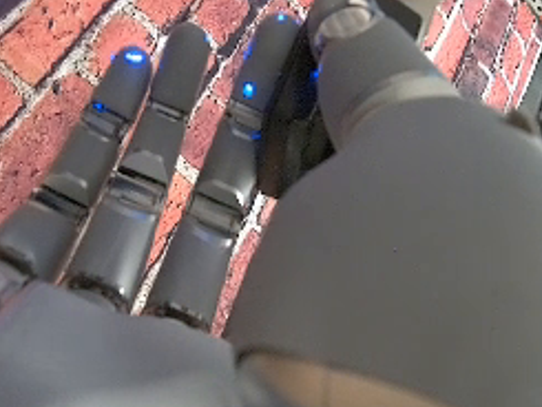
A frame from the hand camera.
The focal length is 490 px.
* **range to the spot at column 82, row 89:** 50.5 centimetres.
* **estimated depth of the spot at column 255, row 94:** 13.0 centimetres.
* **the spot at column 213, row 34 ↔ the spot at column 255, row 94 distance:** 51.3 centimetres.
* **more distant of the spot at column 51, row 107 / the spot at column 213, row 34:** The spot at column 213, row 34.
